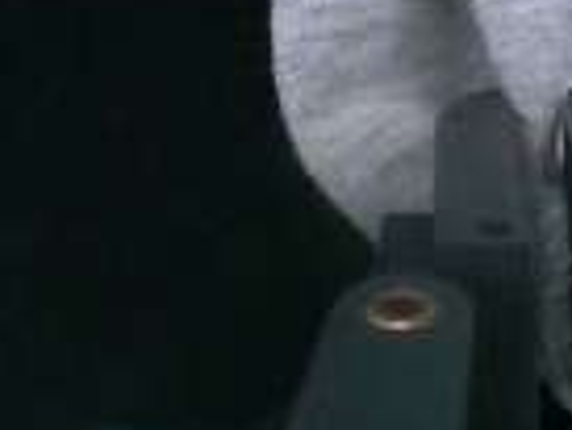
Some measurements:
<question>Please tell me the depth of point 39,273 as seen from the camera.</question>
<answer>Looking through the camera, point 39,273 is about 12.8 centimeters away.</answer>
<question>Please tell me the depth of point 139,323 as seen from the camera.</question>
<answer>Looking through the camera, point 139,323 is about 13.2 centimeters away.</answer>
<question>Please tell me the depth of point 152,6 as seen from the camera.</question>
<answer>Looking through the camera, point 152,6 is about 12.2 centimeters away.</answer>
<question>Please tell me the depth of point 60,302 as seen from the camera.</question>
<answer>Looking through the camera, point 60,302 is about 12.9 centimeters away.</answer>
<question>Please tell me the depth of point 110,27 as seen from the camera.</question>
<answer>Looking through the camera, point 110,27 is about 12.2 centimeters away.</answer>
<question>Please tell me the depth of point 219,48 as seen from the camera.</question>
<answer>Looking through the camera, point 219,48 is about 12.4 centimeters away.</answer>
